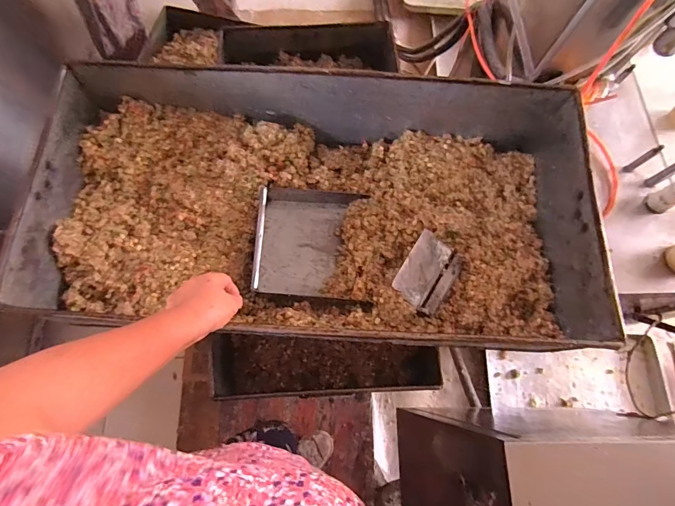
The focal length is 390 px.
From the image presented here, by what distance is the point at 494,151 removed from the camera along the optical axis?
818 mm

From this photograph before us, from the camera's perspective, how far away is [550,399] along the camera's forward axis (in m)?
1.489

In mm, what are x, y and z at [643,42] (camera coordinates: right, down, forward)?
(585, -405, 790)

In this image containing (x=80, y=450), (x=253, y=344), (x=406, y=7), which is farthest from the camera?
(x=406, y=7)

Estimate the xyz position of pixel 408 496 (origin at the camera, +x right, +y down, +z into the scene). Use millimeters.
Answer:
(183, 636, 1013)

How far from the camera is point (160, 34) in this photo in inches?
61.86

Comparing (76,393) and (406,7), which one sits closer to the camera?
(76,393)

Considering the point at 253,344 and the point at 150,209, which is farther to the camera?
the point at 253,344

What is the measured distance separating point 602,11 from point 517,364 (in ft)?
3.797

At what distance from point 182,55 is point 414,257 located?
1.416 metres

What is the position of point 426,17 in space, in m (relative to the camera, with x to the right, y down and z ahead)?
(0.456, -1.222, 2.067)

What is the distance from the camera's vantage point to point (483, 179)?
79.0 centimetres

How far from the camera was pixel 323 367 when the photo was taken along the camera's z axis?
869mm

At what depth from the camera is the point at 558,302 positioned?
0.696 meters

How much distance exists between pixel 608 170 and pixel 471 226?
0.431m

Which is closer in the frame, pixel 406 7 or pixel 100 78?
pixel 100 78

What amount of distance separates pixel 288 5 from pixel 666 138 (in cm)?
184.7

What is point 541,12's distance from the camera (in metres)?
0.916

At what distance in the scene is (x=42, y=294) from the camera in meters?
0.615

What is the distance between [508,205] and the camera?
774 millimetres

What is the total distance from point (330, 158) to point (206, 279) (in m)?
0.399

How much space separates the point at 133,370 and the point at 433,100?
656 millimetres

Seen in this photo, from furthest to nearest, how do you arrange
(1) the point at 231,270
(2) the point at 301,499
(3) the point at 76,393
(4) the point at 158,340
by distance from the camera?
1. (1) the point at 231,270
2. (4) the point at 158,340
3. (3) the point at 76,393
4. (2) the point at 301,499
